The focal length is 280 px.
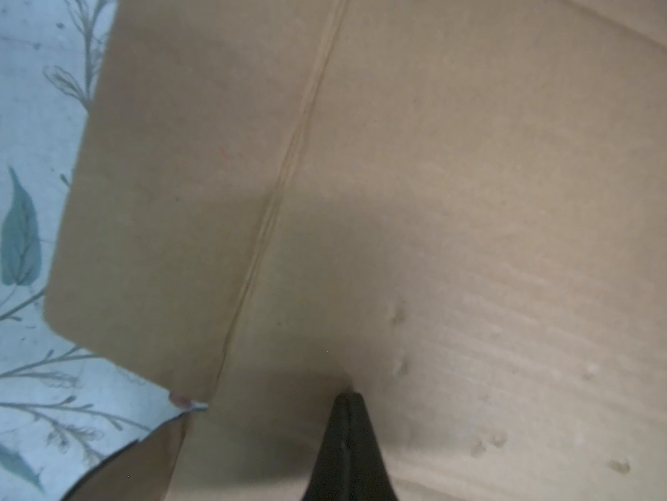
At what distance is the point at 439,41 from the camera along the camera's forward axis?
88mm

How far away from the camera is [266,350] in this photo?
3.86 inches

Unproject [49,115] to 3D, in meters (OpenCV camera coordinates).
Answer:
(-0.090, -0.040, 0.094)

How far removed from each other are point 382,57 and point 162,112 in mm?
72

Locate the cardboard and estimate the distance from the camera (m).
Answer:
[467,173], 0.091 m

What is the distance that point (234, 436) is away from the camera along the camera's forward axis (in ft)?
0.33

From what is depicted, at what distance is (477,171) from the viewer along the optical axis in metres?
0.09

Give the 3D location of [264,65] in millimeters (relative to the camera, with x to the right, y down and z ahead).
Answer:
(-22, -55, 91)

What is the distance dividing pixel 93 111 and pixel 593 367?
0.611 feet

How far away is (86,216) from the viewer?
3.80 inches

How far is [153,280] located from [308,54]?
8.6 cm

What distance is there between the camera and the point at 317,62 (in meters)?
0.09

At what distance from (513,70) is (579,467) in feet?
0.43

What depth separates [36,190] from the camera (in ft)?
0.32

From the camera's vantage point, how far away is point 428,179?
0.301 ft
